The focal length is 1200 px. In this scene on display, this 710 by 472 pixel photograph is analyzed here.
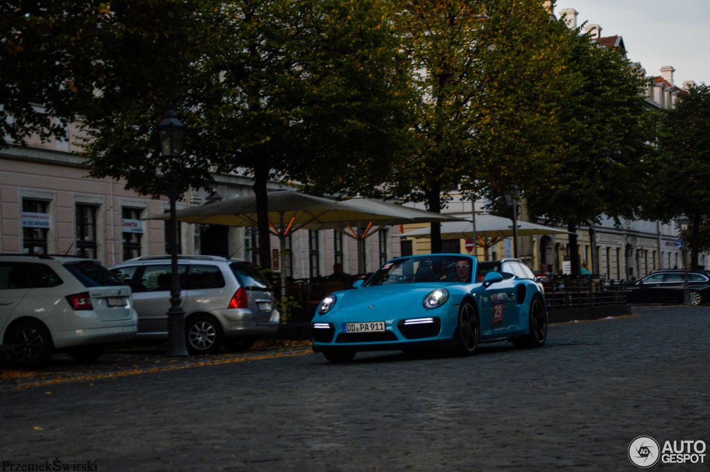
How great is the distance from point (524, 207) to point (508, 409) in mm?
36444

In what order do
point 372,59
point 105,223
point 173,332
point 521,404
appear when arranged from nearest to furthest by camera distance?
point 521,404
point 173,332
point 372,59
point 105,223

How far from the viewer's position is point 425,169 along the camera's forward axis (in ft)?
113

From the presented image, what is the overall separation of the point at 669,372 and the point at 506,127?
2269cm

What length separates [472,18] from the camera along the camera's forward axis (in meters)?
34.9

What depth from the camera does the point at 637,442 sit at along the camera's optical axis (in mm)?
7219

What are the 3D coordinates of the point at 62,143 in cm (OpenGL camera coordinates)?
(-728, 230, -2998)

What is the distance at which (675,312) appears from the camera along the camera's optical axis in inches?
1396

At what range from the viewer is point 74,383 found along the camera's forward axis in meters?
13.4

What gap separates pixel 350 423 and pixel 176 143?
11258 millimetres

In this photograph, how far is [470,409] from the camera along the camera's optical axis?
9.21 metres

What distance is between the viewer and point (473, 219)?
1414 inches

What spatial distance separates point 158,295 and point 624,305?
874 inches

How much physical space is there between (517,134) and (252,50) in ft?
40.7

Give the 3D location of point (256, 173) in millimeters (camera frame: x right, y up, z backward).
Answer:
(-2015, 1283, -24609)

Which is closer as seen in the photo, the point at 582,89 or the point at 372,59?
the point at 372,59

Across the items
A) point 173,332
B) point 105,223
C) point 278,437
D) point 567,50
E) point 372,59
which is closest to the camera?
point 278,437

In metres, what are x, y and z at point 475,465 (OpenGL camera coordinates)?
(0.66, -1.25, -6.56)

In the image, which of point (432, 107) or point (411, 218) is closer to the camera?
point (411, 218)

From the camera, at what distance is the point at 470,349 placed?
15336mm

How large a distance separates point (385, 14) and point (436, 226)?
999 centimetres

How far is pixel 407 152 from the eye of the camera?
30562 mm

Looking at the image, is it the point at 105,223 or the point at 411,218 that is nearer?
the point at 411,218
